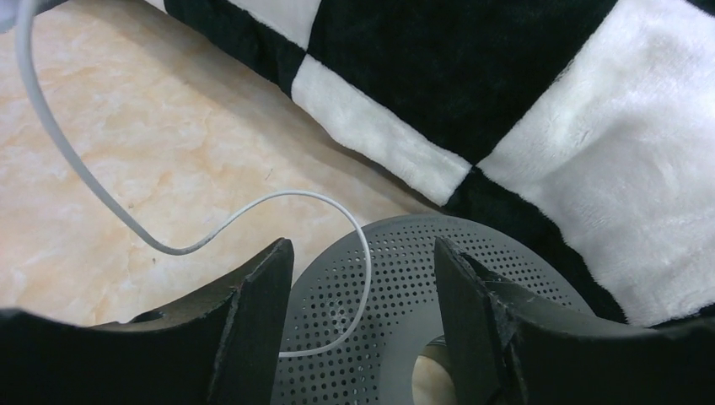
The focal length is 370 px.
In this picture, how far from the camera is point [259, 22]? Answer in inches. Its depth is about 10.9 in.
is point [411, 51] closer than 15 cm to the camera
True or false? False.
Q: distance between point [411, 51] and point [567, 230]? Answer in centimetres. Best guess: 14.9 cm.
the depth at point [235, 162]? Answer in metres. I'd estimate 0.298 m.
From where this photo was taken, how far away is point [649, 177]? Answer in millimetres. Estimated at 189 mm.
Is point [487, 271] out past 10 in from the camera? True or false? False.
